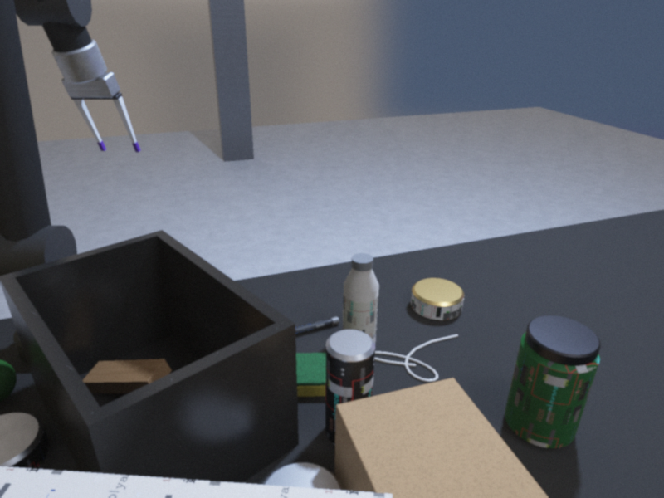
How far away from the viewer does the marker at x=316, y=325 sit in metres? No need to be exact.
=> 0.76
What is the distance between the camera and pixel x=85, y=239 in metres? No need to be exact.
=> 2.64
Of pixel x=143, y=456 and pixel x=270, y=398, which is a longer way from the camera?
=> pixel x=270, y=398
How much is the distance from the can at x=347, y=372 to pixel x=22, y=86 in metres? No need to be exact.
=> 0.51
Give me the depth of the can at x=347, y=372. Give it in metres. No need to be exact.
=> 0.51
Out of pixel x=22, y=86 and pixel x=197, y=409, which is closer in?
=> pixel x=197, y=409
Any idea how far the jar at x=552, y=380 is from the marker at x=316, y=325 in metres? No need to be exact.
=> 0.35
